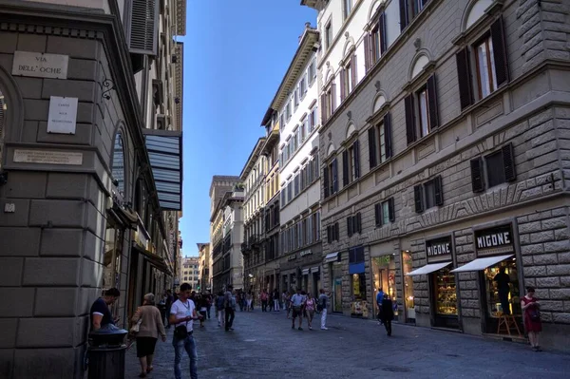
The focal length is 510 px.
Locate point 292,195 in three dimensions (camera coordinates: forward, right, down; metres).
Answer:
(43.06, 0.60, 0.48)

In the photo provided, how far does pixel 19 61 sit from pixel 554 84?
1194cm

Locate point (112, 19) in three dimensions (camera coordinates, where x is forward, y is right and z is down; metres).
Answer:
(9.13, -3.09, -3.04)

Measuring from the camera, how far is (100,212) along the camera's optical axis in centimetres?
950

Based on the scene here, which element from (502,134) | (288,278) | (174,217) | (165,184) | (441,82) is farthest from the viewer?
(174,217)

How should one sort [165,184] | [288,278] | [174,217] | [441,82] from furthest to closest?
1. [174,217]
2. [288,278]
3. [165,184]
4. [441,82]

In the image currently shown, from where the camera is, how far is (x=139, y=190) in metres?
18.0

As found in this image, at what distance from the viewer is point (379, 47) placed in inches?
941

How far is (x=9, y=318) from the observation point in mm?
7867

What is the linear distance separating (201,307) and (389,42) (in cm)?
1605

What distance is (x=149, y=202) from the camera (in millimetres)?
23578

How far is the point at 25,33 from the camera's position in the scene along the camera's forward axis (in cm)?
880

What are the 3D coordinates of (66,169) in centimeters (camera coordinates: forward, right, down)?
(842, -361, -33)

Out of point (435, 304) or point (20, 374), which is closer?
point (20, 374)

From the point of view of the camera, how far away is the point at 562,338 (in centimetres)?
1206

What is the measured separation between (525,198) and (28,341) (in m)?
11.8

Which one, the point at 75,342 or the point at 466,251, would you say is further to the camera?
the point at 466,251

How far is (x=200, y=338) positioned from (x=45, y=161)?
34.3 ft

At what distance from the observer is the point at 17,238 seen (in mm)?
8148

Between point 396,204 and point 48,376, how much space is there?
16288 mm

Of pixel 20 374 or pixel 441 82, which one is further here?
pixel 441 82

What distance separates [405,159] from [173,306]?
14628mm

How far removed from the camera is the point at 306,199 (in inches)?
1502
